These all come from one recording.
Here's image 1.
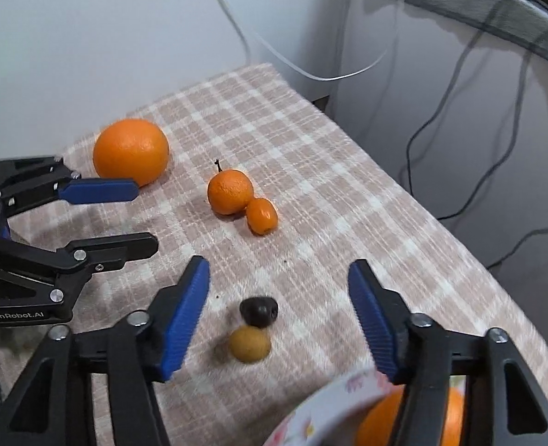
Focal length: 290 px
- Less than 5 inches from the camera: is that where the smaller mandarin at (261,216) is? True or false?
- False
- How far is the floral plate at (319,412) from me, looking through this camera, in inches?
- 5 inches or so.
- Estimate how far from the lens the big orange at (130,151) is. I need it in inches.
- It's 8 inches away.
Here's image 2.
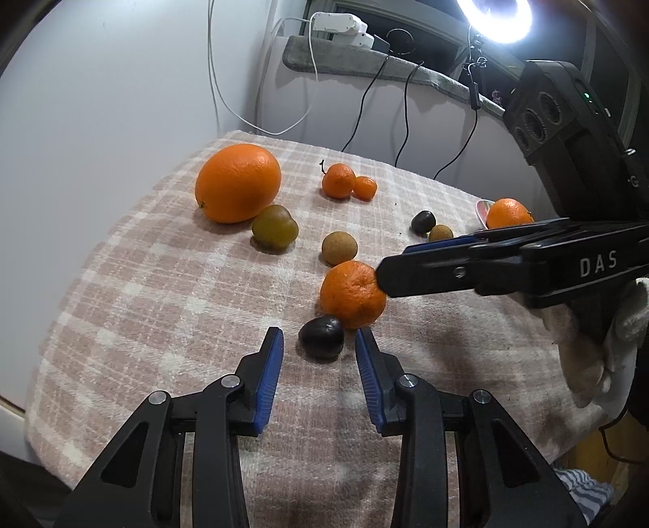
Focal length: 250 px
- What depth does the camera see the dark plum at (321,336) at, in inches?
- It's roughly 5 inches from the lens.
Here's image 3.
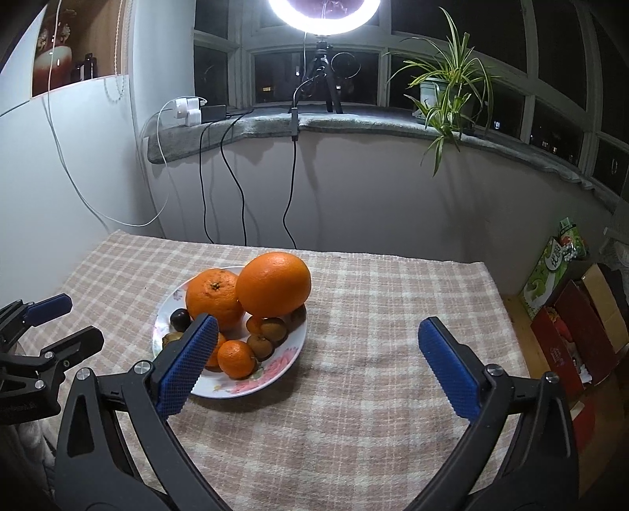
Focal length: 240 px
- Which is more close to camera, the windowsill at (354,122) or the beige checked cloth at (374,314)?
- The beige checked cloth, it seems.
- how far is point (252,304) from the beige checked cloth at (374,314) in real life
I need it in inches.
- Somewhere around 6 inches.
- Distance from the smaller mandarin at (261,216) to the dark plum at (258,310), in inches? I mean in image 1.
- The distance is about 3 inches.
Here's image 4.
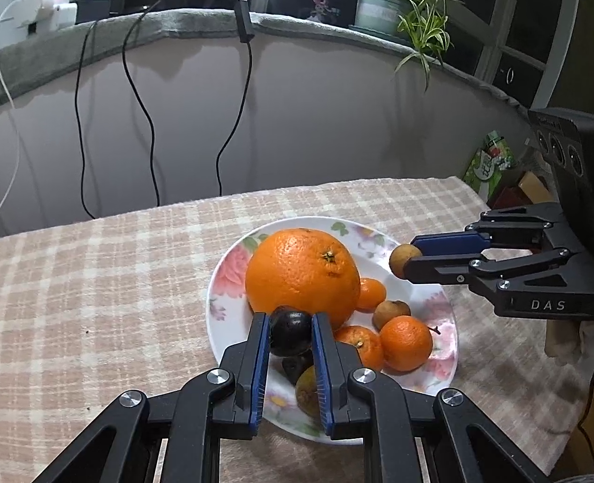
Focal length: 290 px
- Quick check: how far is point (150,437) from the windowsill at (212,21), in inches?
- The distance is about 17 inches.
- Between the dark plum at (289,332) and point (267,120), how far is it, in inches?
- Best guess: 16 inches.
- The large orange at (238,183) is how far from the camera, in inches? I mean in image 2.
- That's 7 inches.
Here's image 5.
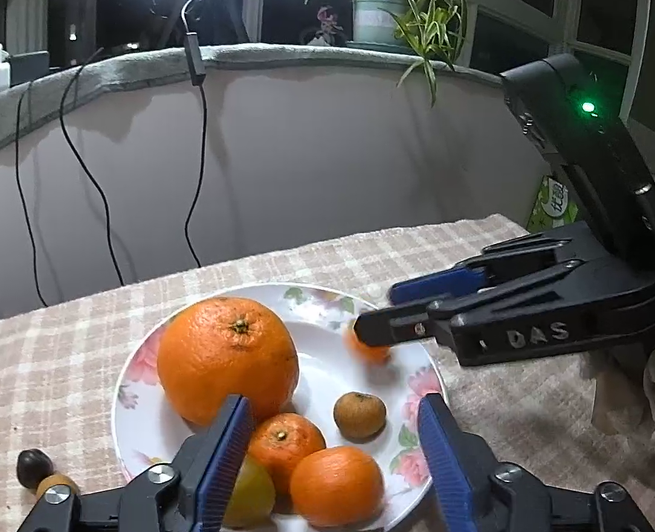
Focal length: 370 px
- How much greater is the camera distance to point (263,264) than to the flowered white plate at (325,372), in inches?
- Point (263,264) sits 4 inches further back.
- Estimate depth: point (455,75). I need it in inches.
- 20 inches from the camera.
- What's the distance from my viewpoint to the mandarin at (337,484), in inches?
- It's about 5 inches away.
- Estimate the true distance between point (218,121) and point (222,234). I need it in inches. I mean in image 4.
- Looks like 10 inches.
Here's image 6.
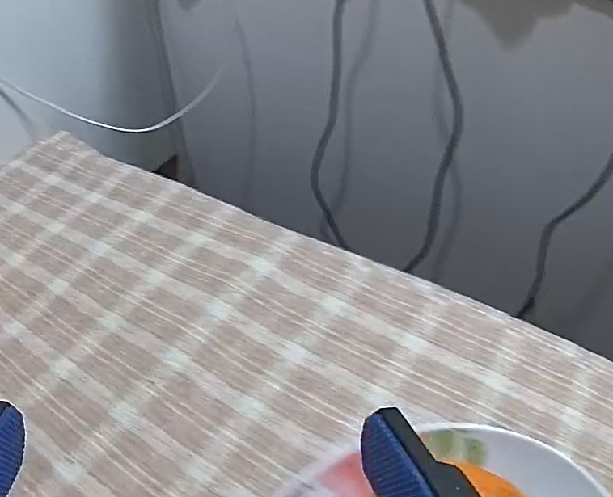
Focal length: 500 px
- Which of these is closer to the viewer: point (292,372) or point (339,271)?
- Looks like point (292,372).
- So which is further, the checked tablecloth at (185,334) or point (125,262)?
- Point (125,262), it's more distant.
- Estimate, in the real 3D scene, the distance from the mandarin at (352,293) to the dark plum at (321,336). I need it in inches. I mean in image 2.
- I'd say 1 inch.
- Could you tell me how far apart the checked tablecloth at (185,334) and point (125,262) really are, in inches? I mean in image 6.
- Looks like 3 inches.
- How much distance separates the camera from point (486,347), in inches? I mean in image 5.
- Point (486,347) sits about 5 inches away.
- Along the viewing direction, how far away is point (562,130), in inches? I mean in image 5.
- The camera is 4 inches from point (562,130).
